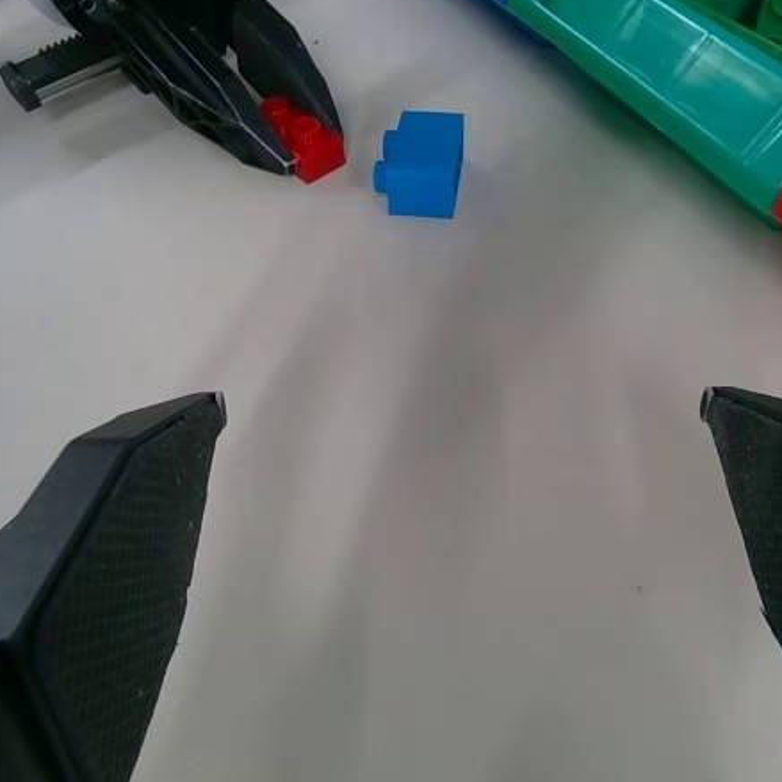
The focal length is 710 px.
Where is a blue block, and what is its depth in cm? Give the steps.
Pixel: (417, 171)
Edge pixels: (414, 216), (422, 113)
Size in pixels = √((422 - 414)² + (216 - 113)²) = 103 px
True size ≈ 3.2 cm
Depth = focal length × true size / size in pixels = 710 × 3.2 / 103 = 22.1 cm
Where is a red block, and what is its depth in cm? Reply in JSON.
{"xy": [319, 148], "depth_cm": 22.1}
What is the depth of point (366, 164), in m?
0.23
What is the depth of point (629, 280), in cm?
19.3
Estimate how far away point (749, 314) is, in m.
0.18
